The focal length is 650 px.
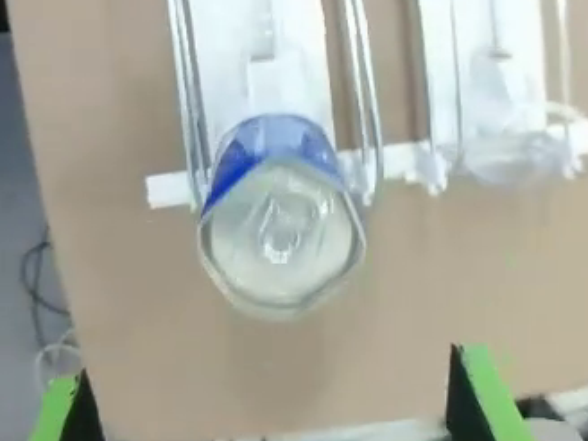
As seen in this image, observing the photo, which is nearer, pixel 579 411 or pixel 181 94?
pixel 181 94

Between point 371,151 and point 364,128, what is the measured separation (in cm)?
1.4

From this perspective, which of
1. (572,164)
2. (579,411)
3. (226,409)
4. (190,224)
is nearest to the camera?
(572,164)

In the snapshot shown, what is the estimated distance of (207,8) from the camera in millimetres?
307

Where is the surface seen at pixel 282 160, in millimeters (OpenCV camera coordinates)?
(-3, -18, 196)

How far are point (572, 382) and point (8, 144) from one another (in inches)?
45.46

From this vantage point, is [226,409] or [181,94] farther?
[226,409]

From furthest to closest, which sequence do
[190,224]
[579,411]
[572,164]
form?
[579,411], [190,224], [572,164]

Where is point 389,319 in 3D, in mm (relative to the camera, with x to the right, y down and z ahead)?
(56, 58, 374)

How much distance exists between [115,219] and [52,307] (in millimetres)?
1094

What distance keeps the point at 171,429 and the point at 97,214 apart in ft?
0.483

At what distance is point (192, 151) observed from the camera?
33.2 cm

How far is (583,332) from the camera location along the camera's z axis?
387 mm

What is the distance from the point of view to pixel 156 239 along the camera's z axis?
0.350m

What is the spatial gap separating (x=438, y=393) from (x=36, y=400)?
1.269m

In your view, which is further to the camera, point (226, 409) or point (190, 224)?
point (226, 409)

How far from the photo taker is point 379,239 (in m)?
0.358

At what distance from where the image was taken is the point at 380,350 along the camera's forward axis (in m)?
0.380

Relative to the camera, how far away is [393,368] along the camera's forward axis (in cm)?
38.5

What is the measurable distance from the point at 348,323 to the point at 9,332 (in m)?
1.201

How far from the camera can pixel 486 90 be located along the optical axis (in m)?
0.303

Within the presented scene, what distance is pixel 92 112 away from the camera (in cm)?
32.6

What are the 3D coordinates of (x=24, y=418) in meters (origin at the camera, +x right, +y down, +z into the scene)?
(-0.644, 0.484, 1.421)
